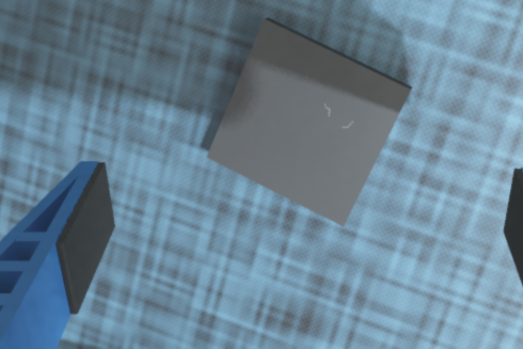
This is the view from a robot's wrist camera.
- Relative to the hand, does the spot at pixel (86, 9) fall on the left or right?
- Left
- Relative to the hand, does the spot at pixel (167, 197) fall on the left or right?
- Left
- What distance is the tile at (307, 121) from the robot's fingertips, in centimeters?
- Roughly 5.0 cm
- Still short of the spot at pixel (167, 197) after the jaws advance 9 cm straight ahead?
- No
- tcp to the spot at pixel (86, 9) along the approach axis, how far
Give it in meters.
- Roughly 0.075 m
